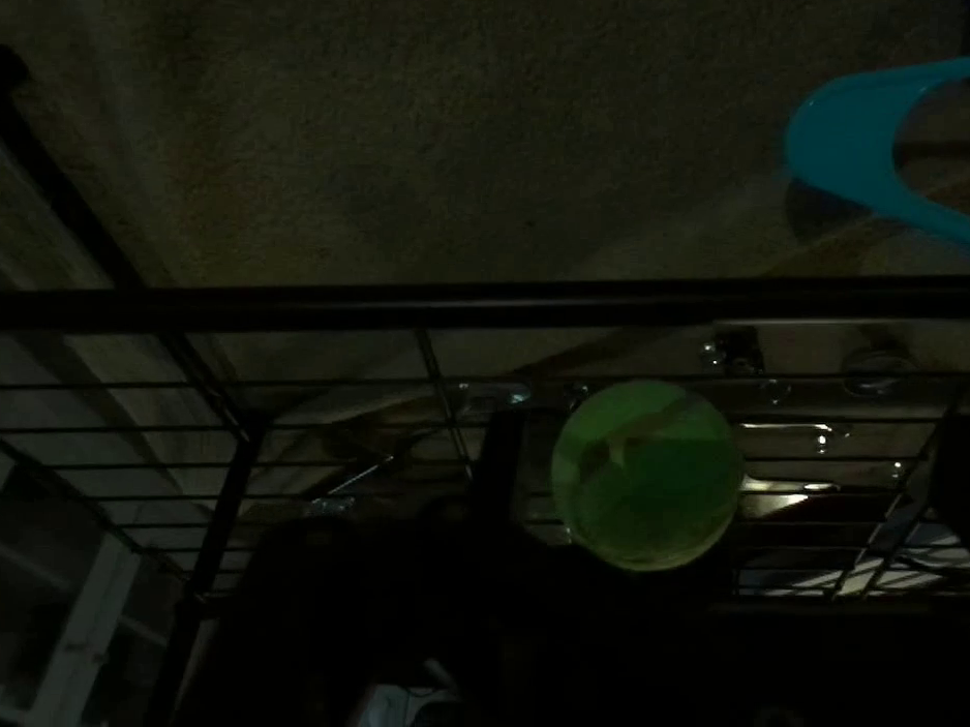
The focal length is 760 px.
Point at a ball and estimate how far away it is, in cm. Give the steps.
Pixel: (647, 476)
Edge pixels: (555, 446), (737, 506)
Size in the image = sqrt((737 - 555)**2 + (506 - 446)**2) = 192 px
Real size ~ 6.0 cm
Depth = focal length * real size / size in the image = 760 * 6.0 / 192 = 23.8 cm
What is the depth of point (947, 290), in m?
0.22
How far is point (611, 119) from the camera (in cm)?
33.0
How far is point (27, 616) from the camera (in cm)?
201.7
